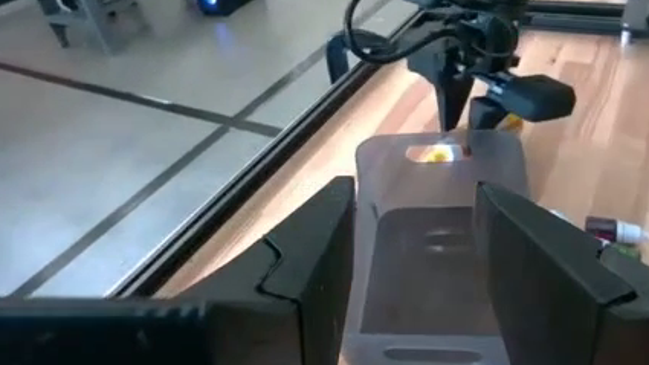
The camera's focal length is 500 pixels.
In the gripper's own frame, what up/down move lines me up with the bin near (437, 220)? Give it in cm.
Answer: down 18.7 cm
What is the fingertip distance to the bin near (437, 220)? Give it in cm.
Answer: 35.3 cm
